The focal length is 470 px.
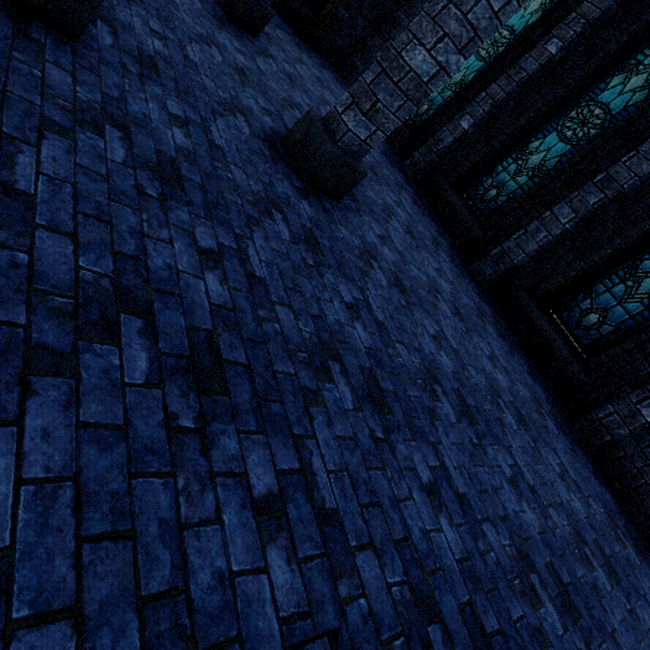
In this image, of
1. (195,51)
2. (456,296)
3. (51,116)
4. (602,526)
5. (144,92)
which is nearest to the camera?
(51,116)

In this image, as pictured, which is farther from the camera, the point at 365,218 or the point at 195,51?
the point at 365,218

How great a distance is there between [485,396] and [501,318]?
3.45 meters

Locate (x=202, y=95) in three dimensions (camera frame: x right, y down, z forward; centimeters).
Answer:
(-118, -222, 424)

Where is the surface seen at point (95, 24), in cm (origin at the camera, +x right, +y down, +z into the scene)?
(-187, -245, 346)

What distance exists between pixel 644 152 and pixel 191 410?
8041 mm

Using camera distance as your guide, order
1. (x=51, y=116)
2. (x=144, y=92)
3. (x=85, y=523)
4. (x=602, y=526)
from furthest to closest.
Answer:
(x=602, y=526) → (x=144, y=92) → (x=51, y=116) → (x=85, y=523)

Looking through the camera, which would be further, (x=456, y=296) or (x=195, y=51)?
(x=456, y=296)

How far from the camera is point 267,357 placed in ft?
8.98

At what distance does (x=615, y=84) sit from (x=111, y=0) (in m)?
8.28

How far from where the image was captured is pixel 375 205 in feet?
21.5

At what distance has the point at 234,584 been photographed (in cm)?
185

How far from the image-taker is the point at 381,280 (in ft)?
16.2

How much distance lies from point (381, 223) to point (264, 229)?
2.97 metres

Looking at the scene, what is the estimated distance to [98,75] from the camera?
3067mm

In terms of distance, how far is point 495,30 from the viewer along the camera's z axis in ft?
13.8

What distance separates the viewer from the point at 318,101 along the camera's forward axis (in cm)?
793

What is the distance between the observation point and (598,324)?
7679 millimetres

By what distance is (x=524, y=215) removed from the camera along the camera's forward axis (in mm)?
8443

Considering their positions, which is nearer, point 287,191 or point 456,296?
point 287,191

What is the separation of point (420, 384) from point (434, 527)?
1317 millimetres

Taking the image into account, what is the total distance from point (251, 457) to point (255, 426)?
0.17 m

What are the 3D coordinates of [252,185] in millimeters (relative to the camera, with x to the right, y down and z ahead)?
(-631, -1222, 3919)
